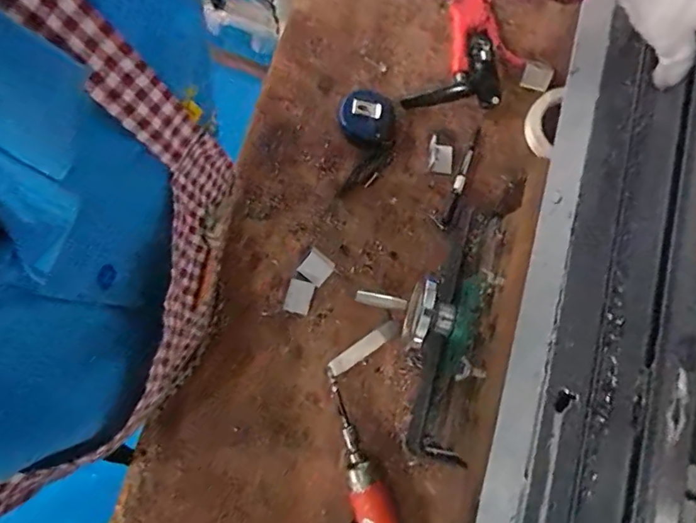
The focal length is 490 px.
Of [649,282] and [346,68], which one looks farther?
[346,68]

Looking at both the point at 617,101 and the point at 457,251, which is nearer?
the point at 617,101

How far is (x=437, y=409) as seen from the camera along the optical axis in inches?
21.82

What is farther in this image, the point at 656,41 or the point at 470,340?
the point at 470,340

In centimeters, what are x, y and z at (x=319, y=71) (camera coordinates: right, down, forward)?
(-3.7, -25.3, 65.4)

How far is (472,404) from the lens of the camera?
49.3 centimetres

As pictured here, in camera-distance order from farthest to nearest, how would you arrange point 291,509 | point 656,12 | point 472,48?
1. point 472,48
2. point 291,509
3. point 656,12

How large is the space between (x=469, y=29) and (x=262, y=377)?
0.520 metres

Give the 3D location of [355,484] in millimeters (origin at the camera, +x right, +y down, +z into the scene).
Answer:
(9, 245, 539)

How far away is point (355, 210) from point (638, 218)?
313mm

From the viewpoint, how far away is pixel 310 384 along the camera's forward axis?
1.909 ft

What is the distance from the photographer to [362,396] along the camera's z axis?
58.9cm

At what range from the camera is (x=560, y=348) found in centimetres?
42.8

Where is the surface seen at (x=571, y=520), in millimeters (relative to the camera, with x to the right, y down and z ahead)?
(180, 209, 397)

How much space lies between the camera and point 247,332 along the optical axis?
60.2 cm

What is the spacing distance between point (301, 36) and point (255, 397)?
47.2 centimetres

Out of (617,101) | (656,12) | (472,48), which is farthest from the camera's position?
(472,48)

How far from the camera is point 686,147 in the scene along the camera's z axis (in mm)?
403

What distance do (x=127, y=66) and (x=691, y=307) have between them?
0.418 meters

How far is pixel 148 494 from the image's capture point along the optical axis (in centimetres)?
55.3

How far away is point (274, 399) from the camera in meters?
0.585

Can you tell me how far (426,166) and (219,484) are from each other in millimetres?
459

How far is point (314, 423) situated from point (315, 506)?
92mm
